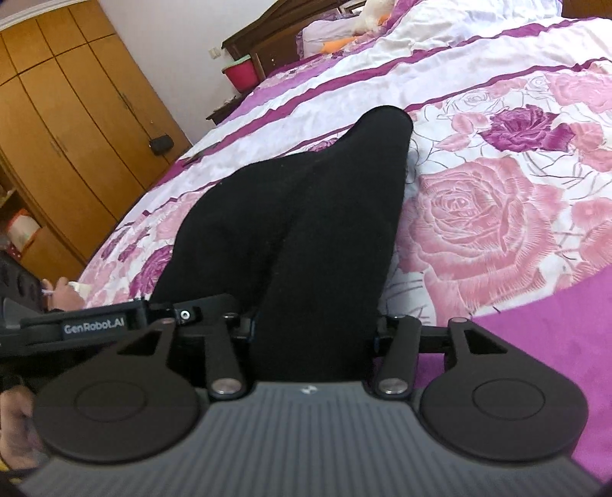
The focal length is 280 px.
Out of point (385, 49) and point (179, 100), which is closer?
point (385, 49)

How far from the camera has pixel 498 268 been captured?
0.418 feet

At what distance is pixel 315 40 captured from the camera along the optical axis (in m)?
1.578

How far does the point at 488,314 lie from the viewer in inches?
4.59

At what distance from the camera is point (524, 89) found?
0.213 meters

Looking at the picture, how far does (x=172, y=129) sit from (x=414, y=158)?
277.8 centimetres

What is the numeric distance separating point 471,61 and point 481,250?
1.152 feet

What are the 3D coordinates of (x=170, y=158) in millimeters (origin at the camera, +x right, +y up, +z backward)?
(-1301, 724, -2353)

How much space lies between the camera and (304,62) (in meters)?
1.527

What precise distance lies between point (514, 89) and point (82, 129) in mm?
2452

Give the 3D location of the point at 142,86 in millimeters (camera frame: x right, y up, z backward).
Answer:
(-1598, 1422, -2089)

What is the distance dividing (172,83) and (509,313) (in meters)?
2.897

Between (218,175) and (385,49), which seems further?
(385,49)

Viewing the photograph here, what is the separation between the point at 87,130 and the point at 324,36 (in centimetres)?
187.7

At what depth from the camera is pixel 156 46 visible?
1906mm

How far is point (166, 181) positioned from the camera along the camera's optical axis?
84.7 centimetres

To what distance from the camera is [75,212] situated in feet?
4.829

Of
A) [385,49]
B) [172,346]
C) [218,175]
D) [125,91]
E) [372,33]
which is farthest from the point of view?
[125,91]

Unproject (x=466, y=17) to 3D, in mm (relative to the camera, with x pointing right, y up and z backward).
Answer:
(406, 568, -488)

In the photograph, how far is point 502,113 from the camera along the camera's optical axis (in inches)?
8.27

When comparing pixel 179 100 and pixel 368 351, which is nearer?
pixel 368 351

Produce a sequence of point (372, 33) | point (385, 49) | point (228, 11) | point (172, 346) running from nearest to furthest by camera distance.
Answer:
1. point (172, 346)
2. point (385, 49)
3. point (372, 33)
4. point (228, 11)

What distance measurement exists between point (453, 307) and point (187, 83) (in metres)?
2.769
